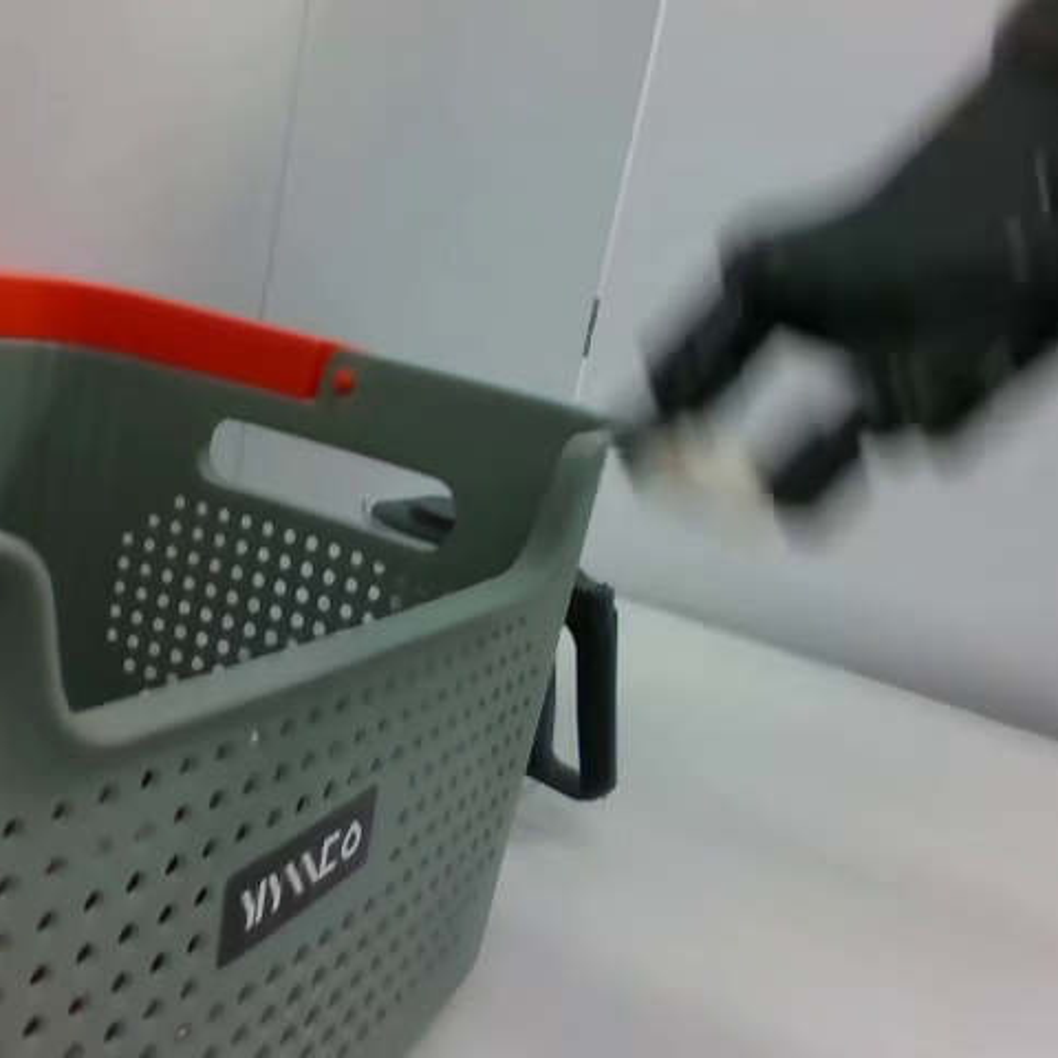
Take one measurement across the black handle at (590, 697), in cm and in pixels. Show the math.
Real size ≈ 8.4 cm
Endpoints: (566, 795), (614, 607)
Apparent size = √((614 − 566)² + (795 − 607)²) = 194 px
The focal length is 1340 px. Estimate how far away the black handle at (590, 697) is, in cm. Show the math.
Distance from the camera = focal length × real size / apparent size = 1340 × 8.4 / 194 = 58.0 cm
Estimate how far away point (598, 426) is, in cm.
43.2
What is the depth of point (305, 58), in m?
0.631
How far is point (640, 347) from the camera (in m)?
0.970
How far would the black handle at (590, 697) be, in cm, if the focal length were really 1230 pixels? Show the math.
Distance from the camera = focal length × real size / apparent size = 1230 × 8.4 / 194 = 53.3 cm
